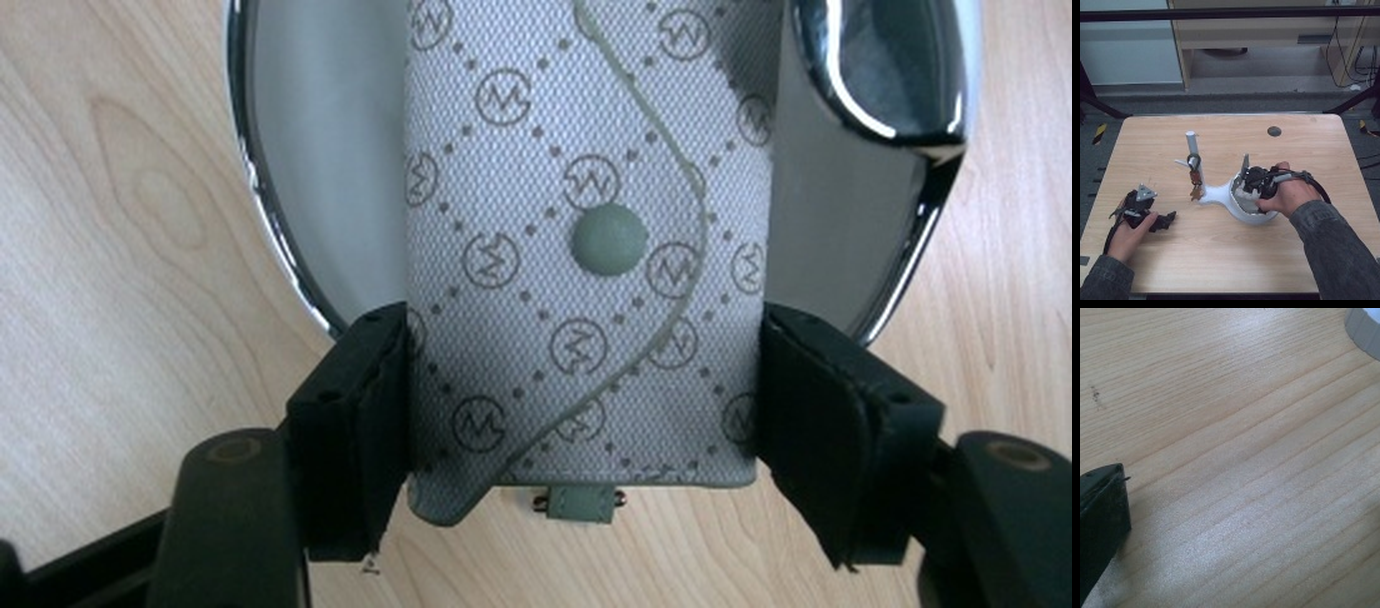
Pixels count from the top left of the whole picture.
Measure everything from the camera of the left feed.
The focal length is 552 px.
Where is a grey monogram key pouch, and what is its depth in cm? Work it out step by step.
Location: (587, 239)
Endpoints: (410, 262), (762, 262)
Size in pixels = 762 − 410 = 352 px
Actual size ≈ 5.1 cm
Distance from the camera = focal length × actual size / size in pixels = 552 × 5.1 / 352 = 8.0 cm
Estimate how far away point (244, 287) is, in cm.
16.8
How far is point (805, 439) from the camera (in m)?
0.076
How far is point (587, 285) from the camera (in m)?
0.080
